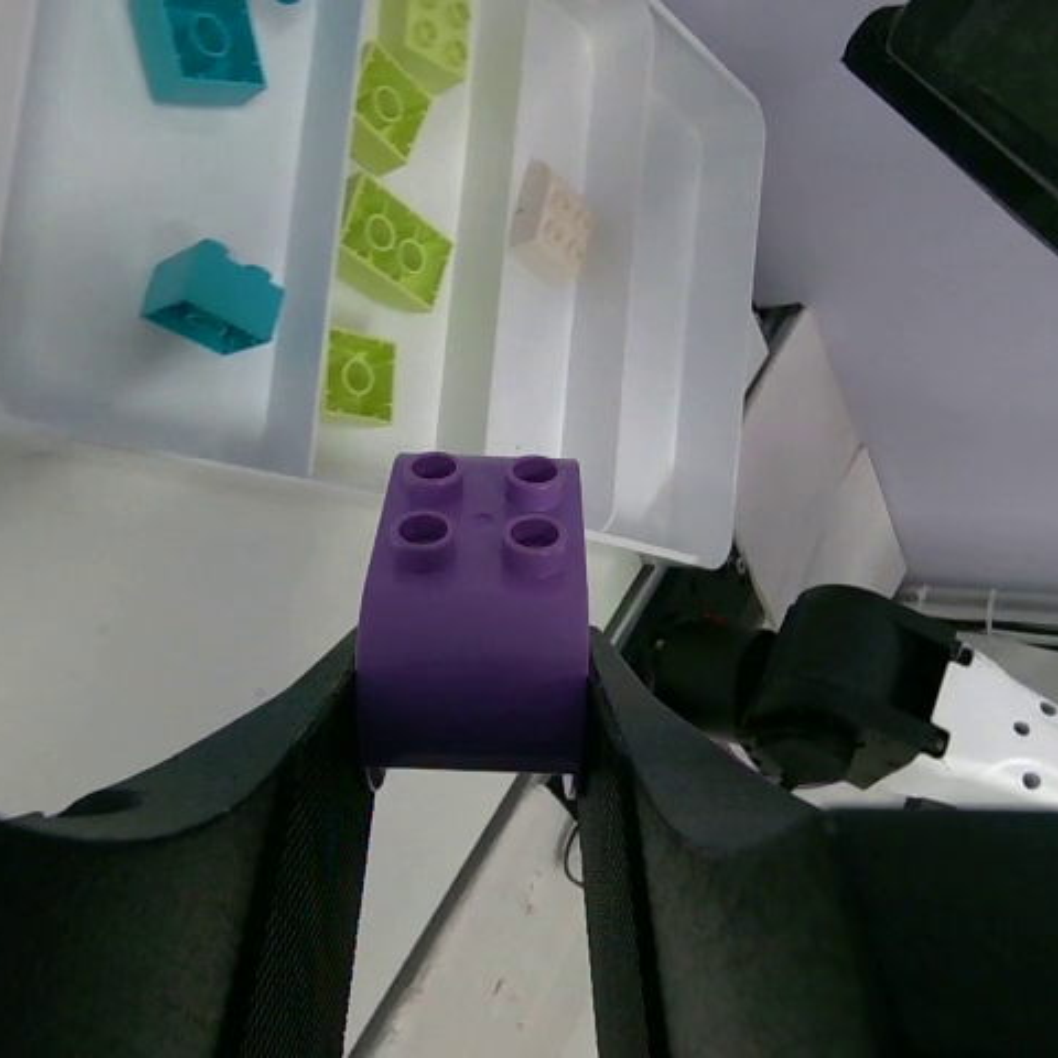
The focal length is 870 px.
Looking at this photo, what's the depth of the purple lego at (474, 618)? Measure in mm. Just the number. 117
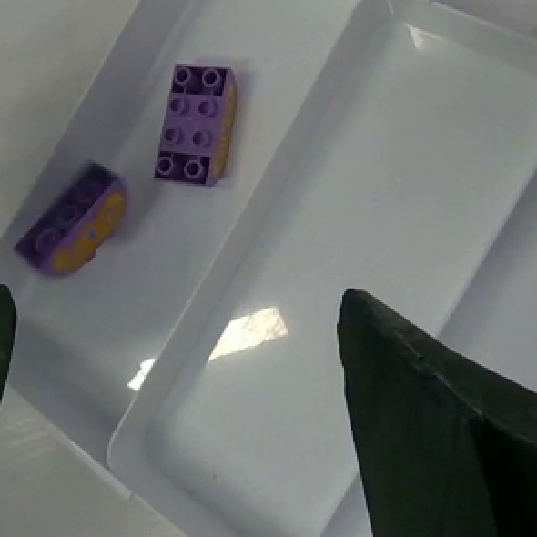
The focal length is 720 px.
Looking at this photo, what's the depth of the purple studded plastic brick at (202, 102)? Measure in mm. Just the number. 365
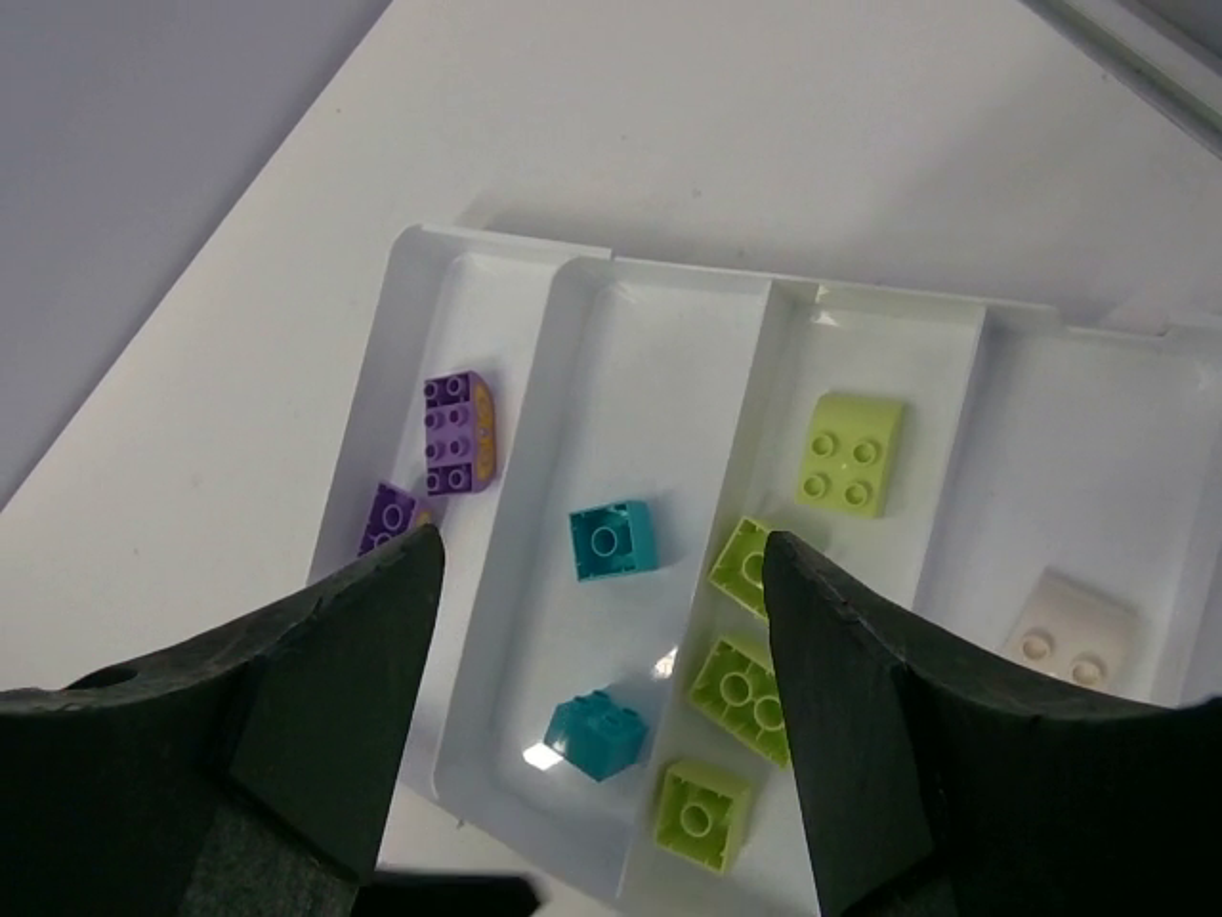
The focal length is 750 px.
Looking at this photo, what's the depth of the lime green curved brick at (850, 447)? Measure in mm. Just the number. 285
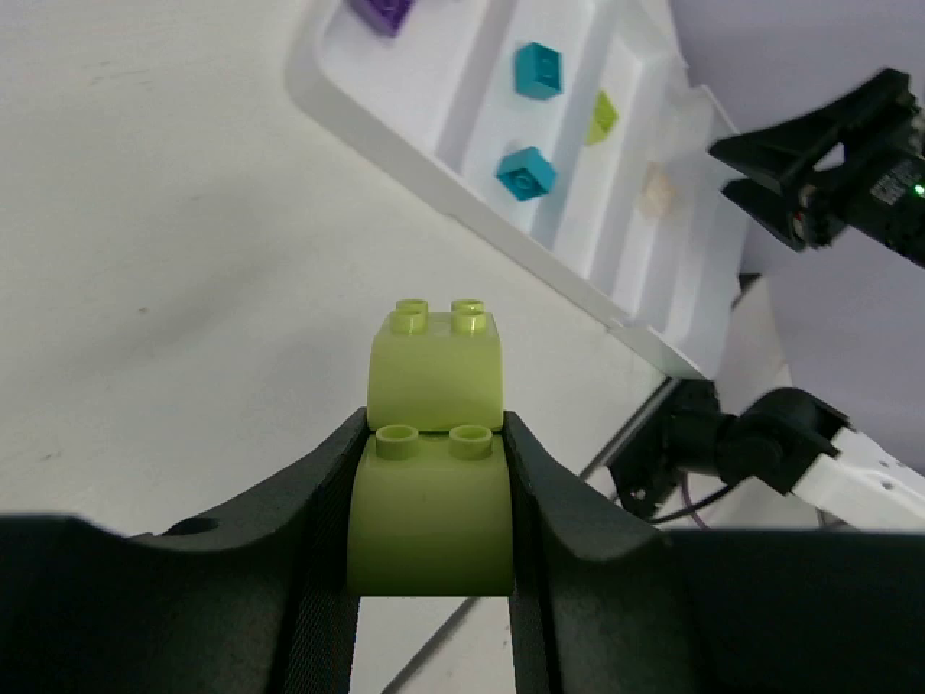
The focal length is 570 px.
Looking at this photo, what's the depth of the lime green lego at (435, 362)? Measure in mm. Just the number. 133
